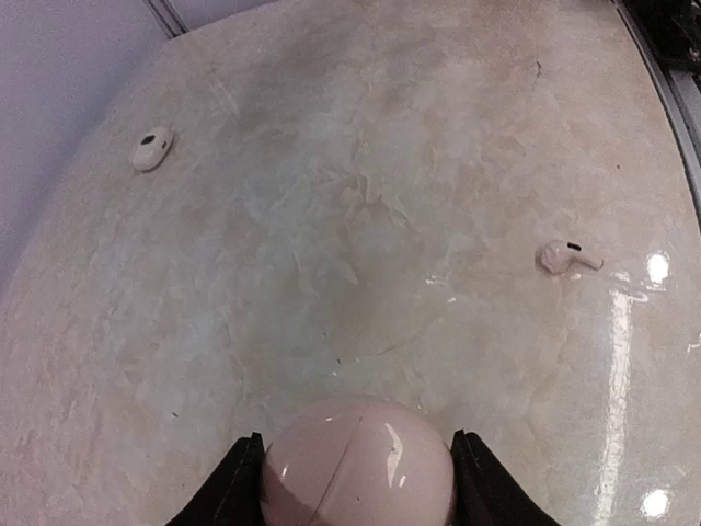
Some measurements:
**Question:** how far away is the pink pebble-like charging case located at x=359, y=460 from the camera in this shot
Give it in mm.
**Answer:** About 77 mm

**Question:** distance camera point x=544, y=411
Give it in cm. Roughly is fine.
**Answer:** About 15 cm

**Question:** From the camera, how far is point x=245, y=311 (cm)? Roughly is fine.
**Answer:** About 23 cm

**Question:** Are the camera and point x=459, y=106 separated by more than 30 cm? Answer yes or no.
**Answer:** No

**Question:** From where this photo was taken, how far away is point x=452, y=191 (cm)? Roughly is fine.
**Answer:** About 22 cm

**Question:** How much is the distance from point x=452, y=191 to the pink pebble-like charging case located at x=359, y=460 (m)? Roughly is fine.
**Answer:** About 0.18 m

